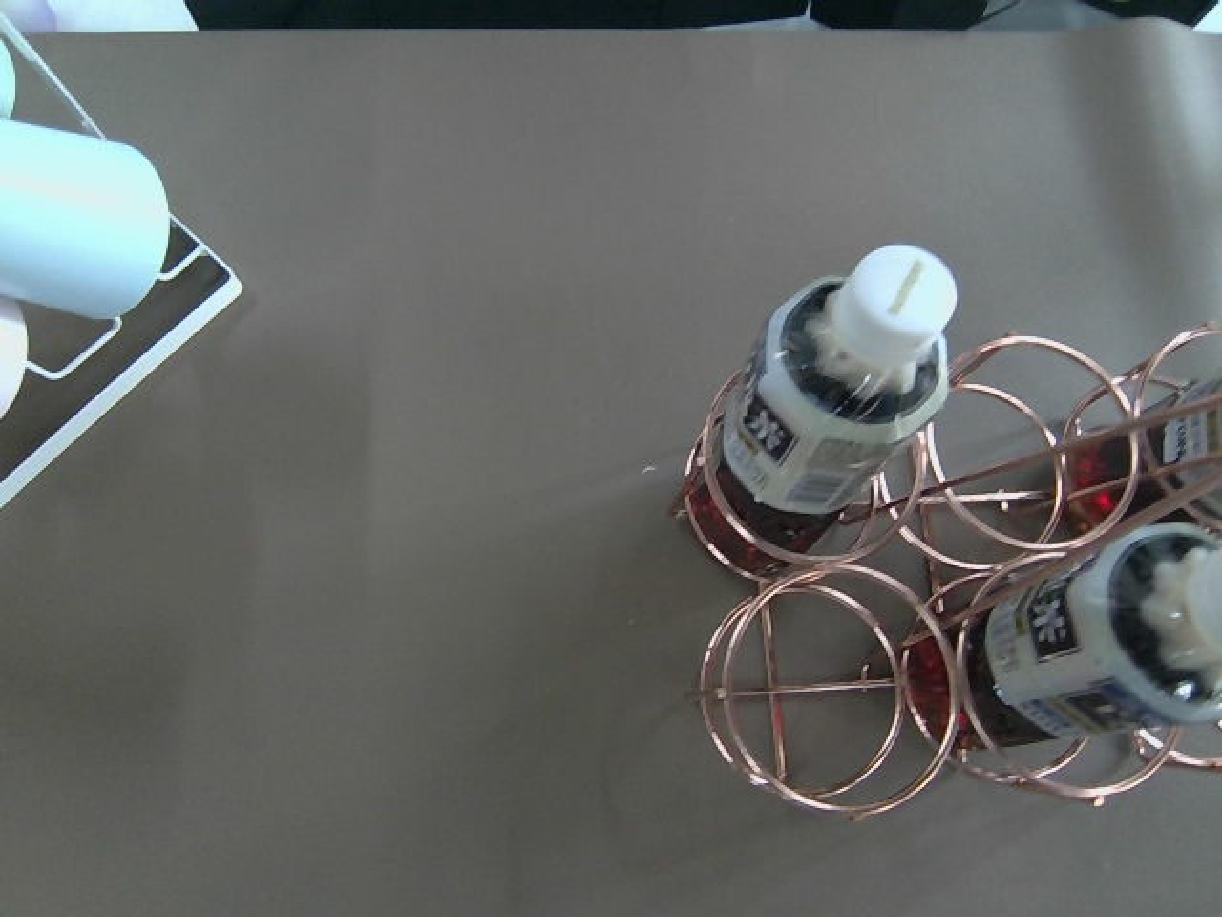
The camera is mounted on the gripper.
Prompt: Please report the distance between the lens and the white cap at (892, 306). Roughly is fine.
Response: I'd estimate 25 centimeters.

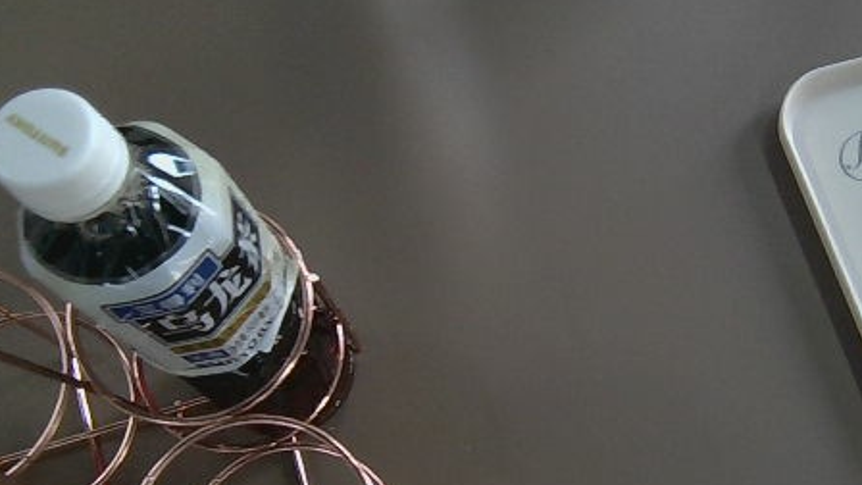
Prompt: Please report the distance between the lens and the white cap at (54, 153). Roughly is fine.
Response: I'd estimate 22 centimeters.

